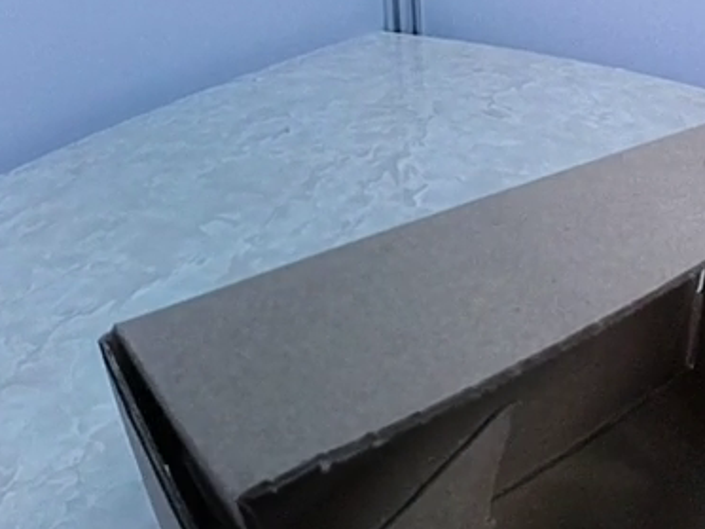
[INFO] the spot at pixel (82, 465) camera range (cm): 19
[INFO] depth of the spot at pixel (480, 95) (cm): 48
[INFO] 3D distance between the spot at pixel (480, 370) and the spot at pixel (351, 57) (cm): 55
